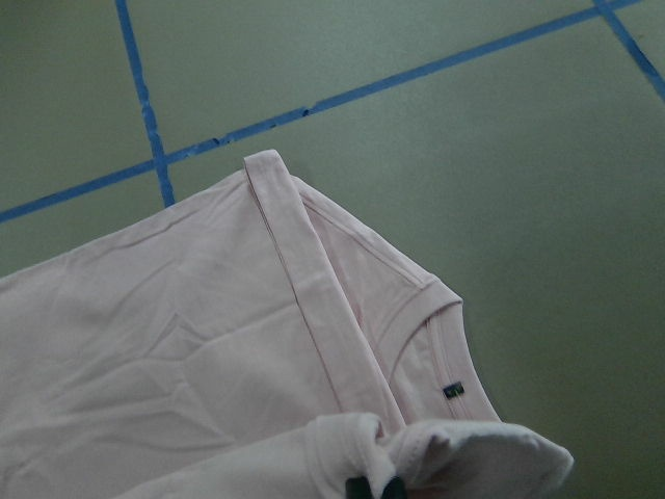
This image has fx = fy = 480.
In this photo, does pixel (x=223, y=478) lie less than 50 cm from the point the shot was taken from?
Yep.
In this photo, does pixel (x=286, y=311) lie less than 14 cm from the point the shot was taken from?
Nope.
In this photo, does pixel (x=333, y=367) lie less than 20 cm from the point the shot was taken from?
Nope.
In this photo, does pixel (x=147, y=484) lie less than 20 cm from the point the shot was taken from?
Nope.
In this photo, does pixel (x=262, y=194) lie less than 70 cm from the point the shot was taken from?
Yep.
